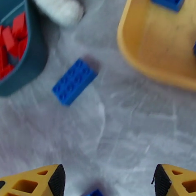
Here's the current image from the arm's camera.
**Question:** From the tips of the fingers, how far forward along the approach axis is the teal tub at [30, 50]?
**Answer:** 17.3 cm.

**Question:** What would it take, sideways and vertically, for the arm to point at the teal tub at [30, 50]?
**Answer:** Left by 11.3 cm, up by 2.4 cm.

